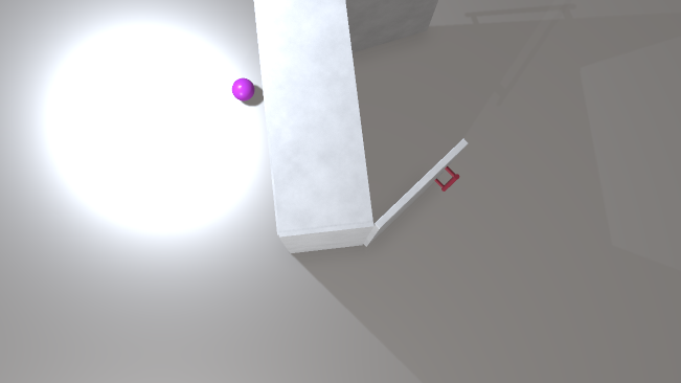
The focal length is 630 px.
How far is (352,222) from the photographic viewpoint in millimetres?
1172

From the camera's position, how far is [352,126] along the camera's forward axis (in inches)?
47.47

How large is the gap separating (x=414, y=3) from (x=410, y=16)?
0.209ft

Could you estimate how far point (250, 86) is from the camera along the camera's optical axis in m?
1.563

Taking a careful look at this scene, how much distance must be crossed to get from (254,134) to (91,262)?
0.501 meters

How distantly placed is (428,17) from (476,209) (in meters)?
0.497

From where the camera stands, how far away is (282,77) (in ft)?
4.001

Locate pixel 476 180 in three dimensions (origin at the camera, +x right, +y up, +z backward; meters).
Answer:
(0.346, 0.028, -1.584)

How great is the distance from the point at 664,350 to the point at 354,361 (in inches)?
30.22

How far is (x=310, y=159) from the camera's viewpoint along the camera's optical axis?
1.192 meters

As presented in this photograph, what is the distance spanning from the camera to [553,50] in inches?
65.03

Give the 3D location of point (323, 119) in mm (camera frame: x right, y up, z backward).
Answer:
(-32, 138, -1206)

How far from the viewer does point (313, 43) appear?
1.234 meters

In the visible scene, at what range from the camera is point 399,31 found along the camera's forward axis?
62.81 inches

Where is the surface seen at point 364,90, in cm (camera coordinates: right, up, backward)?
(6.3, 26.1, -161.9)

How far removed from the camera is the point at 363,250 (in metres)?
1.545

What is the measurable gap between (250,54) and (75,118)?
1.526 ft
